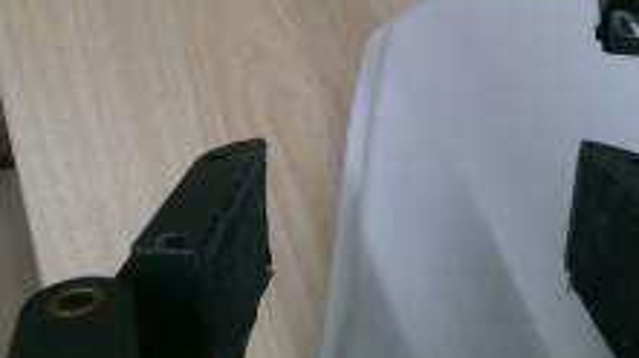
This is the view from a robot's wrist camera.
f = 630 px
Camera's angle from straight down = 19°
